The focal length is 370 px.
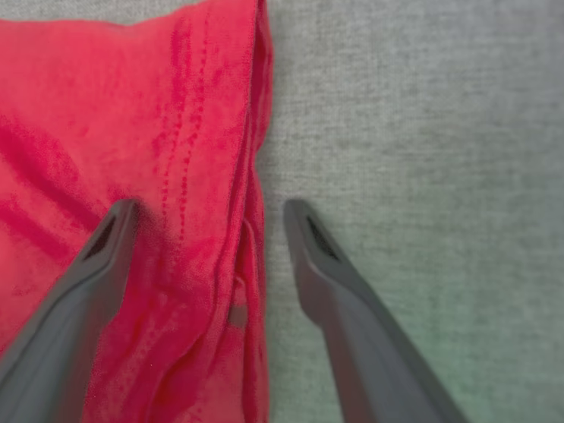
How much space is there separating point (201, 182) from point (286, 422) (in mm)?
69

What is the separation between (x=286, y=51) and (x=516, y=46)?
53 mm

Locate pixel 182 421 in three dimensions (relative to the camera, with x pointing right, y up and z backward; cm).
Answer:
(-2.9, -6.1, -10.7)

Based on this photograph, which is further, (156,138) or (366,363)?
(156,138)

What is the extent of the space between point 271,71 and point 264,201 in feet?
0.115

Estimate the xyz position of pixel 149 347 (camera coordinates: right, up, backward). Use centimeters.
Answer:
(-3.8, -4.0, -10.5)

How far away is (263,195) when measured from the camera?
0.103 metres

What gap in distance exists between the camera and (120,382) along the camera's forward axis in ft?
0.348

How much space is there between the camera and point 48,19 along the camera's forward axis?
11.0cm

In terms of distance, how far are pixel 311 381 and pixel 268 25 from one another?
0.095m

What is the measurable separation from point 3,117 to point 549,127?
6.15 inches

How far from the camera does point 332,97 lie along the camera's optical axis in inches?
3.91

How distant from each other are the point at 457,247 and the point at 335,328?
0.039 m

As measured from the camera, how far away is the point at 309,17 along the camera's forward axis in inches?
3.92

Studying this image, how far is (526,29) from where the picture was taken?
3.71 inches

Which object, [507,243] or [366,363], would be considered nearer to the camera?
[366,363]

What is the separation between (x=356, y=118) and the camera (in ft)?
0.324

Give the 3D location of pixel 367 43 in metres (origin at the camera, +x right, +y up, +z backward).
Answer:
(0.021, 0.043, -0.098)

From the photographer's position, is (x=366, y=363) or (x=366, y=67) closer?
(x=366, y=363)

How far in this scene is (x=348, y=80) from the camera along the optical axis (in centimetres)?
9.9

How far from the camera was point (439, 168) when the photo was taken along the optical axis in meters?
0.097
